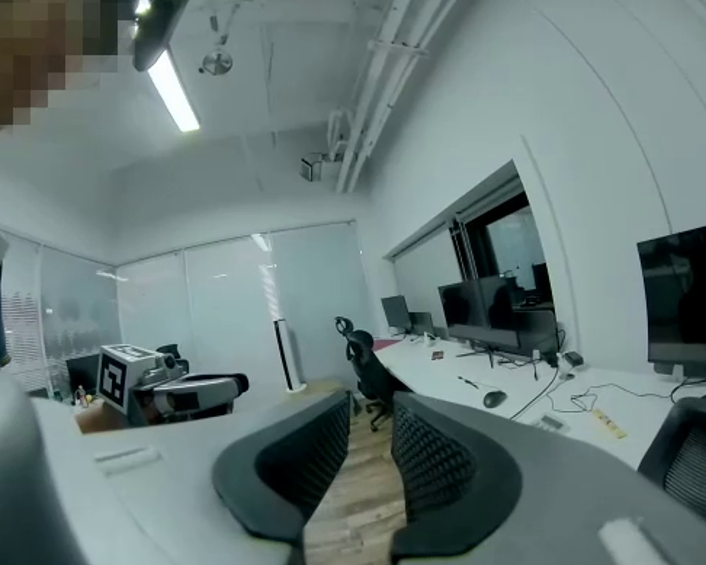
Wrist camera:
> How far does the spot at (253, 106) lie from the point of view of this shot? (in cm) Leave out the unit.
222.8
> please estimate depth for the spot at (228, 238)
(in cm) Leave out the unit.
278.1
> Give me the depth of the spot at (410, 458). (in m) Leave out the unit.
0.078
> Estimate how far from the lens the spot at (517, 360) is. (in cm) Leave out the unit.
93.2
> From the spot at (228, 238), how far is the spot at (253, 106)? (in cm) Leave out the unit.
174.4
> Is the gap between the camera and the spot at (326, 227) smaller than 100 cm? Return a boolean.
False
